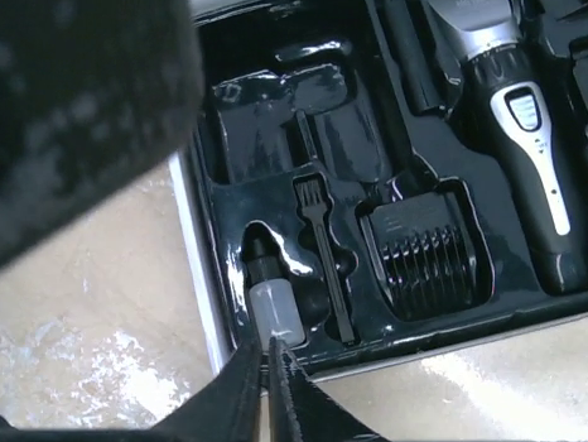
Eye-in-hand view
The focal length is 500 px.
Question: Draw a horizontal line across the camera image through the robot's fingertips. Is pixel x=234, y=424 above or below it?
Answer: below

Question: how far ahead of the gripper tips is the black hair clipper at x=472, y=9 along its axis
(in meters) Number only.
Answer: 0.198

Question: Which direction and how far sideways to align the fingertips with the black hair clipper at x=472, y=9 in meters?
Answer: right by 0.109

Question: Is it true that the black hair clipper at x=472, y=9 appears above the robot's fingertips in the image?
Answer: yes

